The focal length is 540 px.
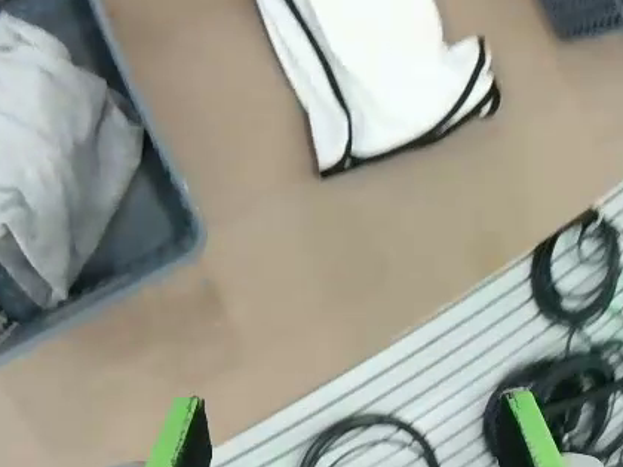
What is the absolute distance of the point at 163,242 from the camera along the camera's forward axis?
0.469 m

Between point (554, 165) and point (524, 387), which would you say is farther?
point (524, 387)

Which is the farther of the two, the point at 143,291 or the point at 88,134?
the point at 143,291

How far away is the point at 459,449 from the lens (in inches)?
28.41

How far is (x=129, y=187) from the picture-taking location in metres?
0.461

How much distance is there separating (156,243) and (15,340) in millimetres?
155

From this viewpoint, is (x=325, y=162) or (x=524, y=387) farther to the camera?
(x=524, y=387)

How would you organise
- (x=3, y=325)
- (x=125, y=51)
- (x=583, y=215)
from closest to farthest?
(x=3, y=325), (x=125, y=51), (x=583, y=215)

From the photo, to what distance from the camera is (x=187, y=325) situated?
19.11 inches

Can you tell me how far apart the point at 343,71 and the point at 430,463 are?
549 millimetres

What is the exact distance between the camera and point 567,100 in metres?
0.558

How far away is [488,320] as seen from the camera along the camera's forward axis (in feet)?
2.342

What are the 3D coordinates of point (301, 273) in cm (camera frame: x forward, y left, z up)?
(50.5, 0.9, -3.8)

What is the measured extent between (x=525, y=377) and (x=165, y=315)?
52.0 cm

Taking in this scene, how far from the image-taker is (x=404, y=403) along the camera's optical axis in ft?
2.283

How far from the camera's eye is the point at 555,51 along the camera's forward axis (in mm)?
550

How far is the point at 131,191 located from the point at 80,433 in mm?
242

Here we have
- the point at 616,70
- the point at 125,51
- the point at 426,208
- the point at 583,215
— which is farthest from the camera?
the point at 583,215

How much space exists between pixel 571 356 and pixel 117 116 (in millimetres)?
693

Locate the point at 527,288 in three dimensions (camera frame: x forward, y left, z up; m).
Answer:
(0.725, -0.309, -0.079)

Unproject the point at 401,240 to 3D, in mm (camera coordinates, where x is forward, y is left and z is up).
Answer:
(524, -88, -7)

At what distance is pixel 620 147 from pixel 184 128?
0.508m

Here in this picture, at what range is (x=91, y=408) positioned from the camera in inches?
18.52
